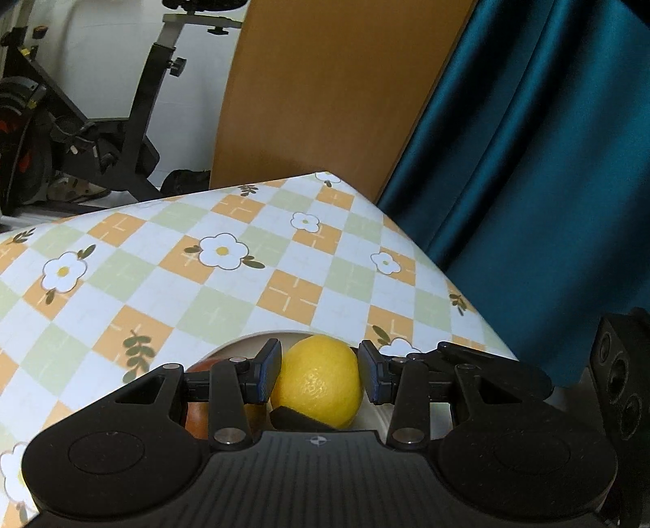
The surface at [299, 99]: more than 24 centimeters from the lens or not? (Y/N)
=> Y
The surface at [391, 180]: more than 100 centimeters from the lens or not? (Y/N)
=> N
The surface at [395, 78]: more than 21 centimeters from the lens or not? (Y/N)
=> Y
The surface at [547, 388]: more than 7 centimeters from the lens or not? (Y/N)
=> Y
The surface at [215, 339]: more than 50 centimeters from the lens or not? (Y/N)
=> N
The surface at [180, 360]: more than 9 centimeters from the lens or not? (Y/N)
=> Y
